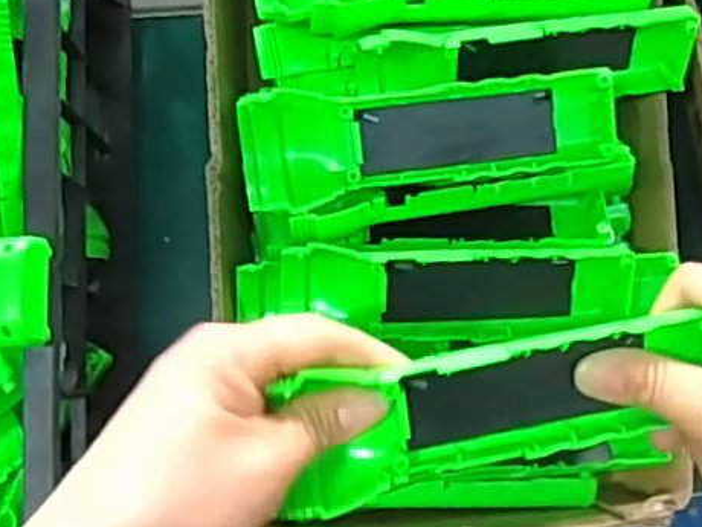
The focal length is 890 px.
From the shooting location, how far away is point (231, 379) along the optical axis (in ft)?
0.913

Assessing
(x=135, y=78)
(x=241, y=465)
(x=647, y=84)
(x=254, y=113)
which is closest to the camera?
(x=241, y=465)

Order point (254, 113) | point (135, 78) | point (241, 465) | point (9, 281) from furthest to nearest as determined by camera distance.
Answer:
point (135, 78)
point (254, 113)
point (9, 281)
point (241, 465)

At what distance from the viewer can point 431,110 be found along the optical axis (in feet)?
1.320

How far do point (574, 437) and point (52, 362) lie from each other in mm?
203

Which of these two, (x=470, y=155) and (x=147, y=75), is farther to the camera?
(x=147, y=75)

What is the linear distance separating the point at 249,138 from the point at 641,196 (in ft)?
0.676

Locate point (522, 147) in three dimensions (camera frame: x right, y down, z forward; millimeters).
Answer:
(80, -54, 407)

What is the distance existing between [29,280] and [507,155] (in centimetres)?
20.9

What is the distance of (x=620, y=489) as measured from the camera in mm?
477

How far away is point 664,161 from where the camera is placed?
44.3 cm

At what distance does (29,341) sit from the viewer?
13.51 inches

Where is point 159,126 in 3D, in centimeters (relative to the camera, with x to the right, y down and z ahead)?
(-10.6, -7.7, 51.0)

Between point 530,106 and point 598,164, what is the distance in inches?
1.62

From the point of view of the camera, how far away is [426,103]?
1.313 ft

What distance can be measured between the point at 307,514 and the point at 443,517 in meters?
0.140

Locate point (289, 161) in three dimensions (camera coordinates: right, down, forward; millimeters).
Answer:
(-28, -46, 410)

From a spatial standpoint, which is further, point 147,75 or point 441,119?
point 147,75

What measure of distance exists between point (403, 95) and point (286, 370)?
0.514ft

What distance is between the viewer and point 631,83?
44.5 cm

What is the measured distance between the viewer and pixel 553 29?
40.1 cm

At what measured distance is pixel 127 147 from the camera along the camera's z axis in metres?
0.498
